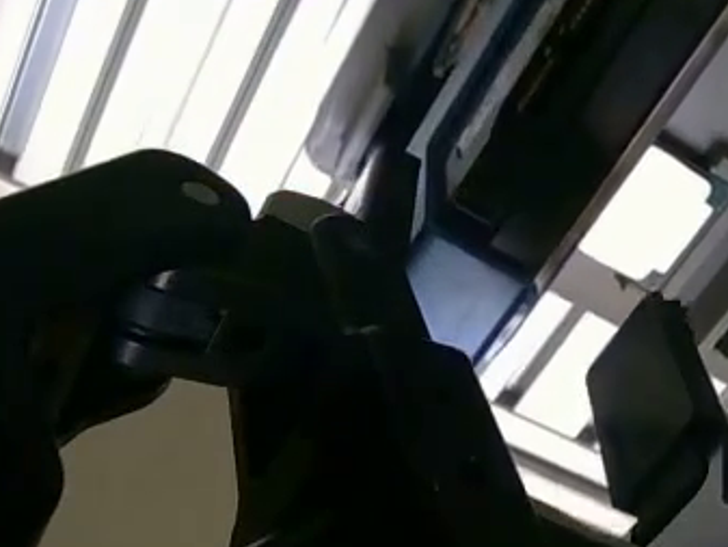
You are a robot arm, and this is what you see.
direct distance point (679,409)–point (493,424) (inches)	1.7
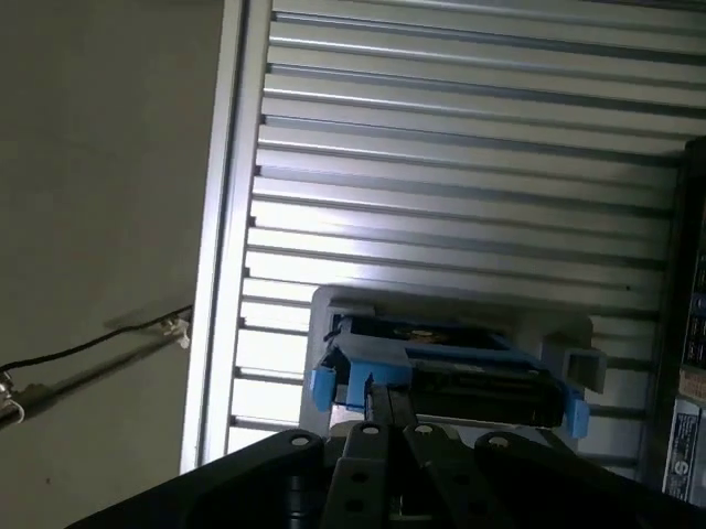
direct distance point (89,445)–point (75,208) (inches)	25.0
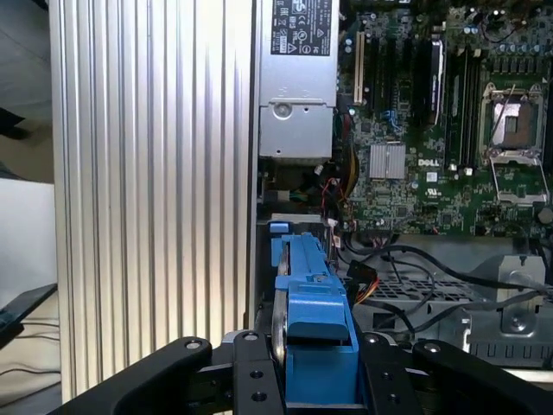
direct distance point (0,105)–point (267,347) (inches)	35.2
